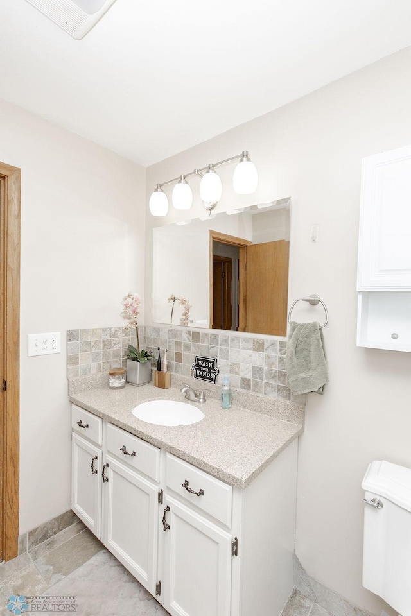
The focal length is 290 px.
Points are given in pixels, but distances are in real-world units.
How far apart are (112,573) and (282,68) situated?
246cm

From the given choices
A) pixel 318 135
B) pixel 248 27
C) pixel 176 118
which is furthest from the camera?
pixel 176 118

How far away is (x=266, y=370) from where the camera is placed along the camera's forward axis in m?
1.49

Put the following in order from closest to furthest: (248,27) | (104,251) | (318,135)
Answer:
1. (248,27)
2. (318,135)
3. (104,251)

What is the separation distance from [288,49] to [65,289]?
1.55 m

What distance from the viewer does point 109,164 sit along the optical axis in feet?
6.28

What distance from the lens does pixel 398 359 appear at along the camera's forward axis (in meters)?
1.13

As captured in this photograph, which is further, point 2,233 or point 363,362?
point 2,233

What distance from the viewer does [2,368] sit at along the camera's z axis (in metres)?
1.50

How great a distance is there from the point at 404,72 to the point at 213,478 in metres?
1.66

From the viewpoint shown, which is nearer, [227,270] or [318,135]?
[318,135]

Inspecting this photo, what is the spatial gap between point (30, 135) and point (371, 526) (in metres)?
2.32

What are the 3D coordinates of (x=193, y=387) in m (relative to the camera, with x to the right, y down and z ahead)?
(-0.07, 0.49, 1.79)

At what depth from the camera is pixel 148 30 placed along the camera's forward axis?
1.05m

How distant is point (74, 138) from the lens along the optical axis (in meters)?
1.73

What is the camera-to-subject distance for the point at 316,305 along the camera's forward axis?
4.39 feet

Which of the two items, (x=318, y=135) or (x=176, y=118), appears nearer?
(x=318, y=135)

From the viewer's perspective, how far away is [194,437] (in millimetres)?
1221

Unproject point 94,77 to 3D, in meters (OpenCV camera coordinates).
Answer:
(-0.48, -1.00, 1.28)

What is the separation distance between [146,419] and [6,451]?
2.34ft

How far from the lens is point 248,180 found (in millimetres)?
1429

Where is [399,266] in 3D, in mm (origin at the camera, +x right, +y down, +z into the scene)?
(649, -138, 981)

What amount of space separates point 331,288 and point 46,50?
1.50 m
